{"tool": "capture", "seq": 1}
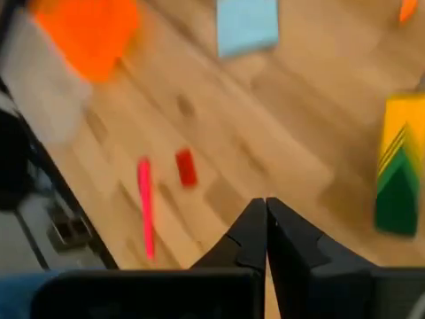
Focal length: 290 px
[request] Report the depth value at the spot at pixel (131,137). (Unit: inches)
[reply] 17.1 inches or so.
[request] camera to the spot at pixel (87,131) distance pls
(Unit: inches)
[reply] I'd estimate 19.1 inches.
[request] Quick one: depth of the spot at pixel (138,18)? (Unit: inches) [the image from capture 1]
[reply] That's 17.0 inches.
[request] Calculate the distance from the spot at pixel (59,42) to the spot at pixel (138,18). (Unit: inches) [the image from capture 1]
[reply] ~7.1 inches
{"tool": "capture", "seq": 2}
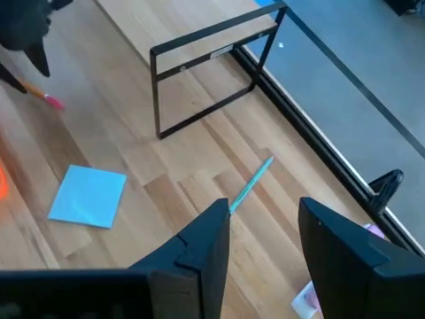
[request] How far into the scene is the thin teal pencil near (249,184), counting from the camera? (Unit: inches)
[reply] Estimated at 17.8 inches.
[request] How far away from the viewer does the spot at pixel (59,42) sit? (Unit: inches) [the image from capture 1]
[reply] I'd say 20.6 inches.
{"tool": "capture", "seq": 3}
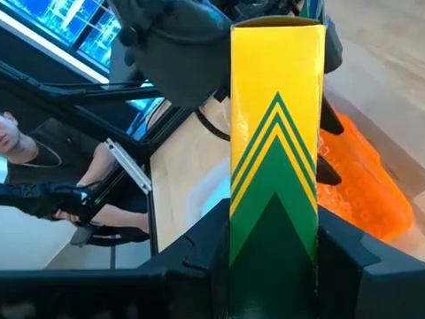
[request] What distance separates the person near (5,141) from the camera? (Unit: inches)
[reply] The depth is 46.2 inches.
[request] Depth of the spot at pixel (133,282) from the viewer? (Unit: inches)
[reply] Maybe 1.4 inches.
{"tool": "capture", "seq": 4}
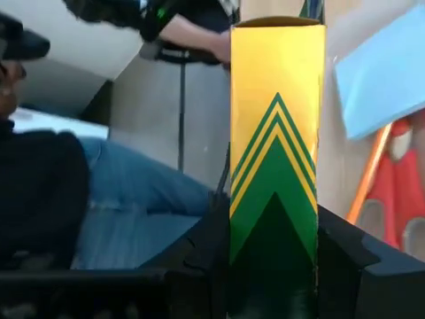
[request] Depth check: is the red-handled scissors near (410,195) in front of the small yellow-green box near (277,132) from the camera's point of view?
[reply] No.
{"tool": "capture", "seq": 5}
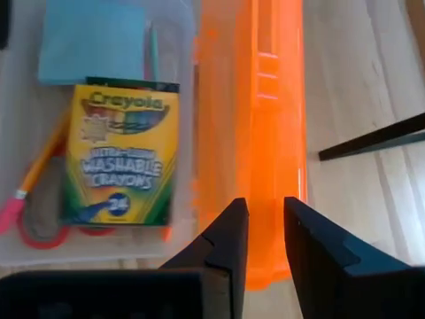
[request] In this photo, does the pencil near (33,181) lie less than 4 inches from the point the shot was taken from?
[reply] No.
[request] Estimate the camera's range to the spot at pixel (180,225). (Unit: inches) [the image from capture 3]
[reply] I'd say 20.3 inches.
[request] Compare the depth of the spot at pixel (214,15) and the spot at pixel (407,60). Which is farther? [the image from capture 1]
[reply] The spot at pixel (214,15).
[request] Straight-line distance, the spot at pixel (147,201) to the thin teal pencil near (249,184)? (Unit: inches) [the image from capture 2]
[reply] ~6.1 inches
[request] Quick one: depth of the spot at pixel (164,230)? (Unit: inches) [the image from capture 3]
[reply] Maybe 21.3 inches.
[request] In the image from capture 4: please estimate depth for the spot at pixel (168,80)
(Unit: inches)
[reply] The depth is 97.4 inches.
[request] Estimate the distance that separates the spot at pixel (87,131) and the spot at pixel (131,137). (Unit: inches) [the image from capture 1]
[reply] I'd say 3.9 inches.
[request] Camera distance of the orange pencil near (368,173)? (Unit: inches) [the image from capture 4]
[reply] Somewhere near 8.0 inches.
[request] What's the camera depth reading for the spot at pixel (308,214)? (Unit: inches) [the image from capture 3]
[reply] Somewhere near 2.9 inches.
